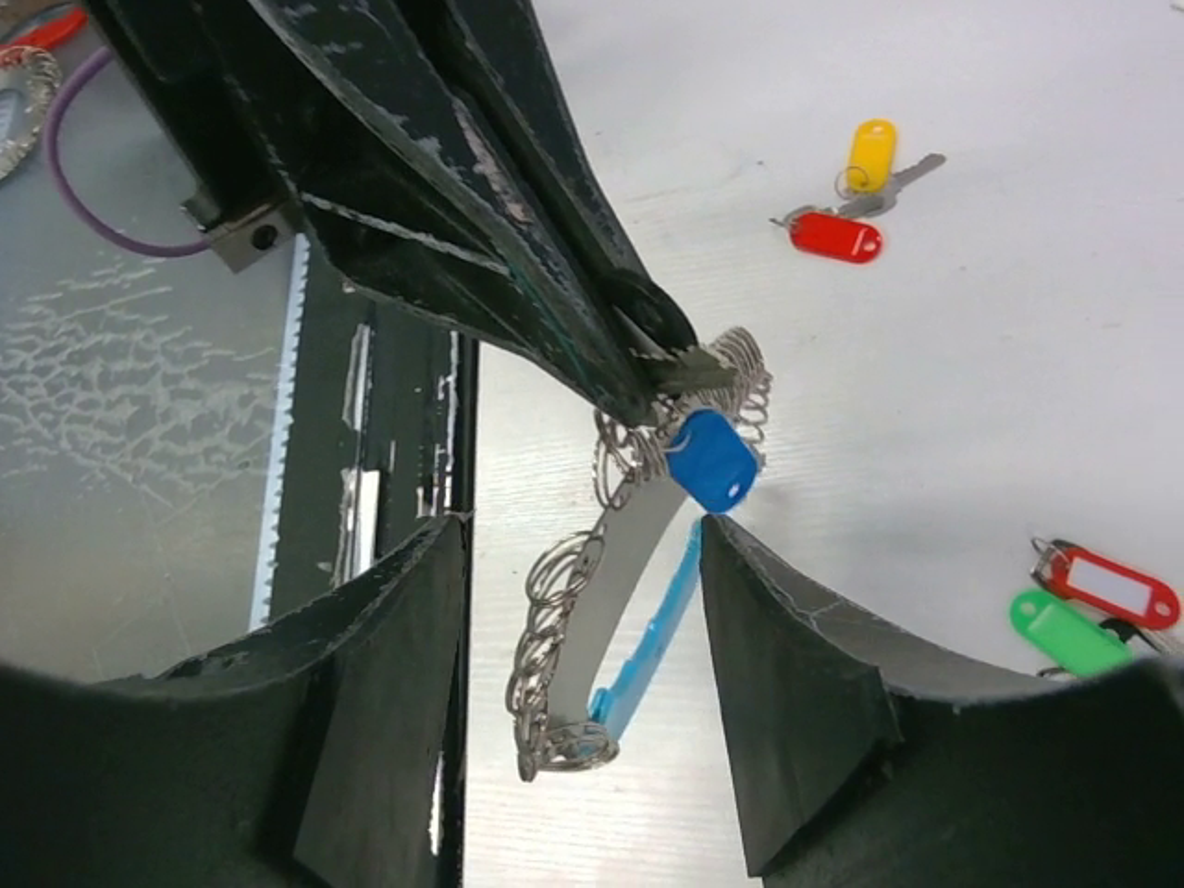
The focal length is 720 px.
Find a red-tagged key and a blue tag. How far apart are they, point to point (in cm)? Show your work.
Red-tagged key: pixel (1070, 572), depth ≈ 30.5 cm
Blue tag: pixel (726, 481), depth ≈ 13.6 cm
Gap in the image plane ≈ 18.5 cm
Depth gap = 30.5 - 13.6 = 16.9 cm
Distance = √(gap in the image plane² + depth gap²) = √(18.5² + 16.9²) = 25.1 cm
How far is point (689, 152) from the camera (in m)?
0.434
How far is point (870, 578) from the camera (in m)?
0.334
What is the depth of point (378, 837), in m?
0.086
